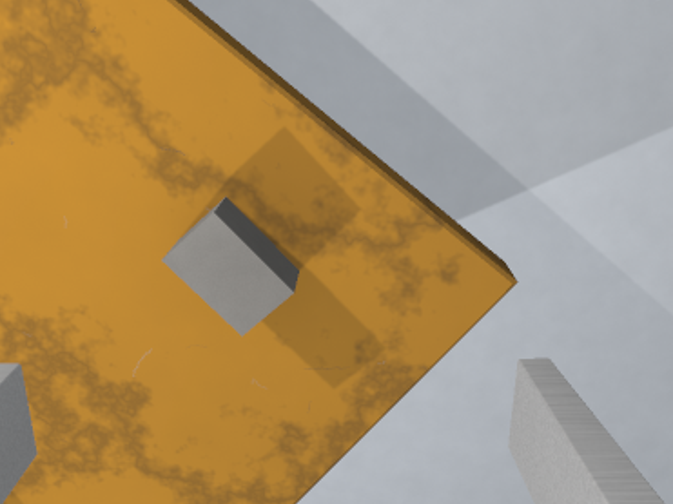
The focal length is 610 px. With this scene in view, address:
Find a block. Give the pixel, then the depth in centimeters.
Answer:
(233, 267), 25.3 centimeters

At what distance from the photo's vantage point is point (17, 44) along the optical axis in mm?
249

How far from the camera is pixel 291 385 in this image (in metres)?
0.301

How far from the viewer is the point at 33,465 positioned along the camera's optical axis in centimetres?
32.2

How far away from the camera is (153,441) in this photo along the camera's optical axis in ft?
1.032

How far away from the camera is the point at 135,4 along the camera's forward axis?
9.53 inches

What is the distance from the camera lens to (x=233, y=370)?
0.299m

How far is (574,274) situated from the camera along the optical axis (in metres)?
1.166

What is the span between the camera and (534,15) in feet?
3.307

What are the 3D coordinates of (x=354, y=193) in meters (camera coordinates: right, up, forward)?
(0.008, 0.026, 0.266)
